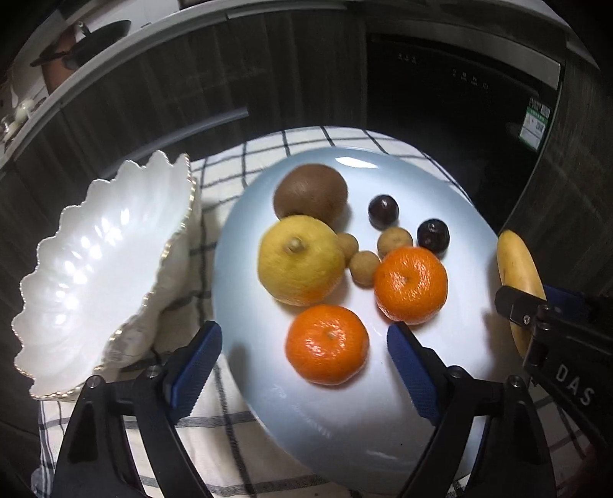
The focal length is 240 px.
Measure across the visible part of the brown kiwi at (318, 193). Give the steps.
True span ≈ 5.7 cm
Endpoints: (276, 188), (347, 198)
Apparent span = sqrt((347 - 276)^2 + (198 - 188)^2) = 72 px
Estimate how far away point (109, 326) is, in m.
0.162
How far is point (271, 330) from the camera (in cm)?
15.3
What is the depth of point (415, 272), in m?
0.126
